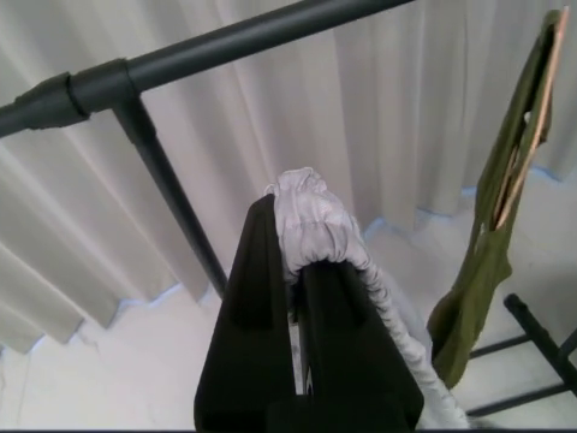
Now determine: the point at 420,108 or the point at 257,47, which is farther from the camera?
point at 420,108
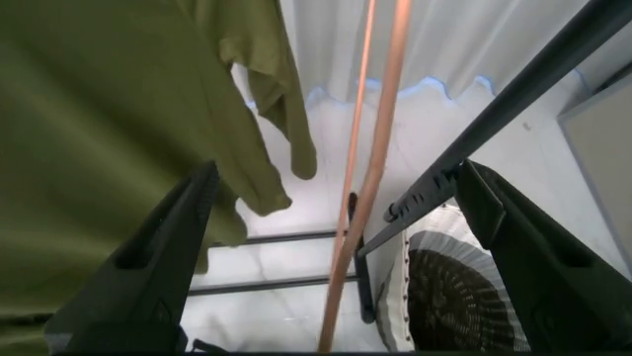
Now determine: the point at 439,30 or the point at 573,195, which is farther from the camera?
point at 573,195
